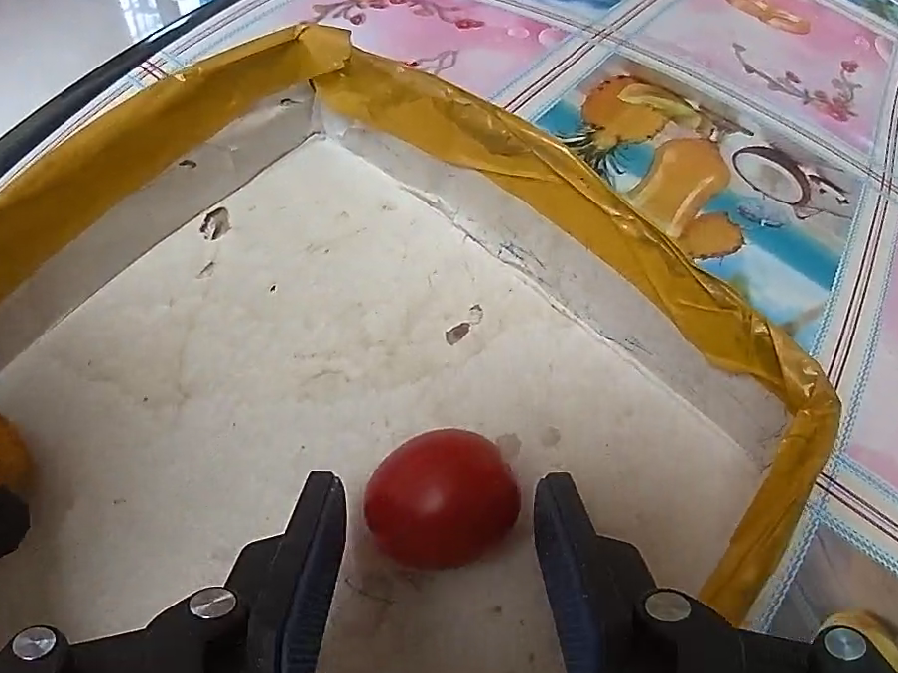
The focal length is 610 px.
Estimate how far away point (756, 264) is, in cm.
17.9
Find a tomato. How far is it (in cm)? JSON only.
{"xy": [441, 495], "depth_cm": 11.5}
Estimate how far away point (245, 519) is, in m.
0.14
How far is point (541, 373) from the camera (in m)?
0.16
